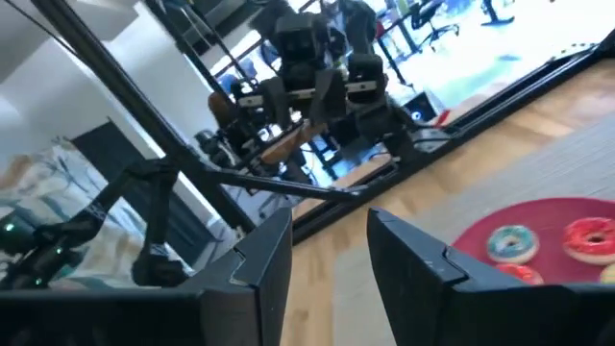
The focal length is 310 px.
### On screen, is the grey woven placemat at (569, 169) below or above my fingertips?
above

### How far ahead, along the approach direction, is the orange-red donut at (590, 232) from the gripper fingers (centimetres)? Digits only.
16.0

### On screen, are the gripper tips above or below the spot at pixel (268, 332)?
above

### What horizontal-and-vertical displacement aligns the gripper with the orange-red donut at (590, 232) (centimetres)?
right by 26.0; down by 10.0

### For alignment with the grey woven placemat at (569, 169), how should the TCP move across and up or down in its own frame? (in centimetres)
right by 32.8; down by 7.9

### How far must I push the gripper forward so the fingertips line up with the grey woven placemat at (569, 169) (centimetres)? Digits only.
27.7

